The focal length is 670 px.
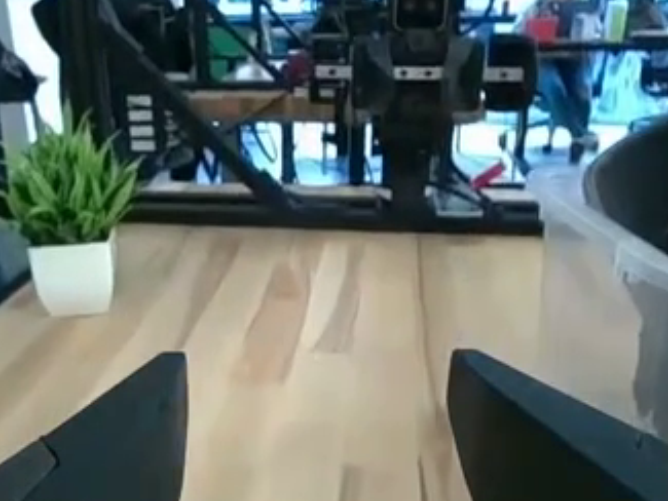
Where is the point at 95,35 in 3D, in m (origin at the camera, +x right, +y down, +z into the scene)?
(-0.265, -0.238, 0.726)

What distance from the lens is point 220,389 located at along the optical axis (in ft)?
1.499

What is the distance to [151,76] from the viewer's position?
0.744 metres

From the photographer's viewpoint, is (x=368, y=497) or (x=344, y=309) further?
(x=344, y=309)

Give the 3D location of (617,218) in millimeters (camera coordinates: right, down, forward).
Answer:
(160, -18, 398)

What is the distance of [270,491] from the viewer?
0.364 metres

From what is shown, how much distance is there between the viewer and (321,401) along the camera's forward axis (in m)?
0.447

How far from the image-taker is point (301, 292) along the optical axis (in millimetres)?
610

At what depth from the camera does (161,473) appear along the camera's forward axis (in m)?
0.083

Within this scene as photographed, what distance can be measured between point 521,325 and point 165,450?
50.5 centimetres

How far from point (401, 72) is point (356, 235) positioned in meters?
0.224

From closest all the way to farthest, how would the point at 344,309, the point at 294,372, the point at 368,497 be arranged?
the point at 368,497 < the point at 294,372 < the point at 344,309

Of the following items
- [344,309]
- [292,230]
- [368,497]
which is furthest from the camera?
[292,230]

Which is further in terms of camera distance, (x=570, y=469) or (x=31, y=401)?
(x=31, y=401)

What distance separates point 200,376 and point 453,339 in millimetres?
200

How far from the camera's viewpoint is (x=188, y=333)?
0.533 m

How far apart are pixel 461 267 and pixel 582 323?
271mm

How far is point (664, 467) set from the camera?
70 millimetres

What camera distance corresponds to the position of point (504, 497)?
0.088 m

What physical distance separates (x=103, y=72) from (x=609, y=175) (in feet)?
1.834

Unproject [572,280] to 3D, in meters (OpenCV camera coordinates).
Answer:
(0.136, 0.018, 0.399)

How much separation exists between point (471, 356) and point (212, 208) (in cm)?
71.1

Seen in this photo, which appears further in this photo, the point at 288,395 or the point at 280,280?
the point at 280,280
